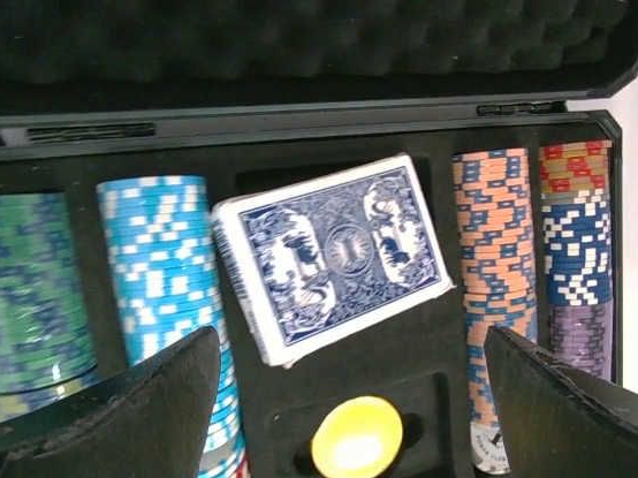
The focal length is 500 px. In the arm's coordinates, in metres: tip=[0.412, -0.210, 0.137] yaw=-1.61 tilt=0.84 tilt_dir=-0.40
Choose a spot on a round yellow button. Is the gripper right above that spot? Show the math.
Round yellow button: at (357, 438)
Spot straight below the gripper: (305, 308)
Error right in the image: about 0.036 m
Error up in the image: about -0.077 m
Image right, in the arm's axes = (cos(yaw), sin(yaw)) = (cos(-1.61), sin(-1.61)) = (-0.039, -0.999)
Image up, in the arm's axes = (-sin(yaw), cos(yaw)) = (0.999, -0.039)
Move = error right * image right + error up * image up = 0.036 * (-0.039, -0.999) + (-0.077) * (0.999, -0.039) = (-0.078, -0.033) m
New position = tip + move = (0.412, -0.210) + (-0.078, -0.033) = (0.334, -0.243) m
Distance to move = sqrt((-0.078)^2 + (-0.033)^2) = 0.085 m
Lined up (within 0.02 m)? 0.085 >= 0.02, so no
